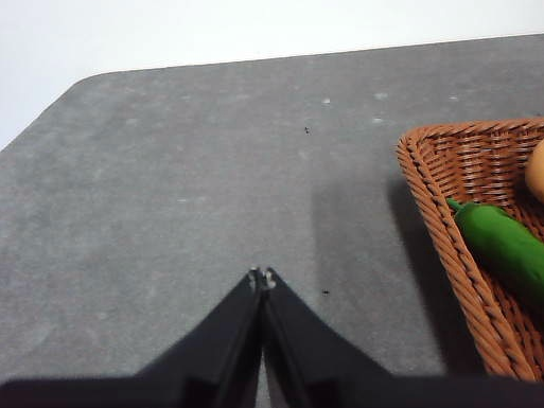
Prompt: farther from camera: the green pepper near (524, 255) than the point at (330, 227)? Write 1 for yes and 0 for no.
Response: 0

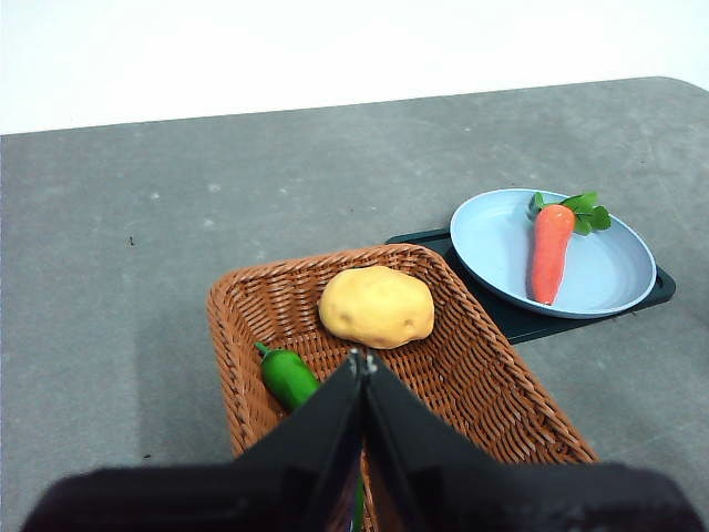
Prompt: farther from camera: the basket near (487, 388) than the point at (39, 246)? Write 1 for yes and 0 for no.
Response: 0

